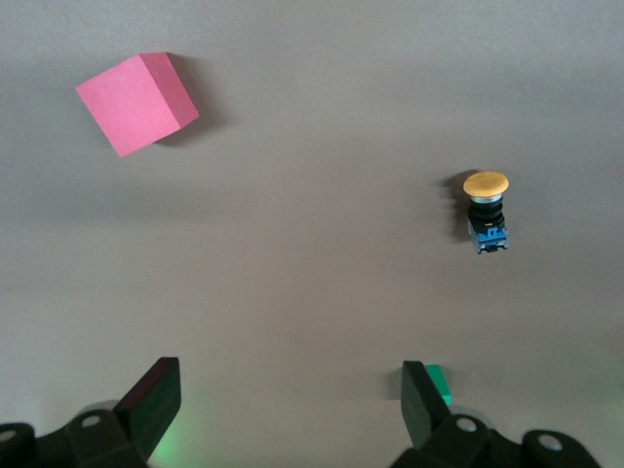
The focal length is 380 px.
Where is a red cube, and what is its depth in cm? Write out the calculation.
Pixel: (137, 102)
Endpoints: (97, 124), (180, 80)
Span in pixels = sqrt((180 - 97)^2 + (124 - 80)^2) = 94 px
Physical span ≈ 7.8 cm
Distance from the camera = focal length * physical span / span in pixels = 380 * 7.8 / 94 = 31.5 cm
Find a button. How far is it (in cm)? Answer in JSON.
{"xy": [487, 211], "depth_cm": 35.7}
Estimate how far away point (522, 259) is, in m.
0.425
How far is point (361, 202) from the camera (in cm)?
39.1
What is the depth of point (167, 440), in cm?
56.8
